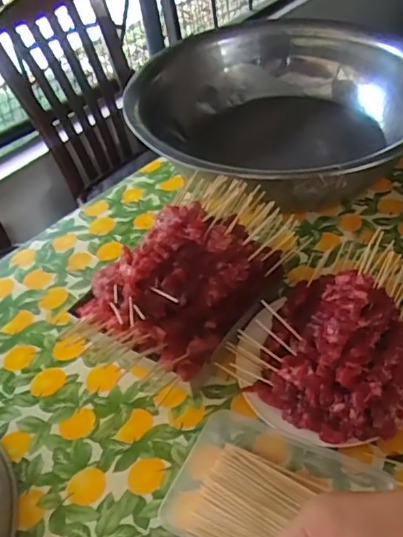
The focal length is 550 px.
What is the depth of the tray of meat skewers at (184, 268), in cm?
82.9
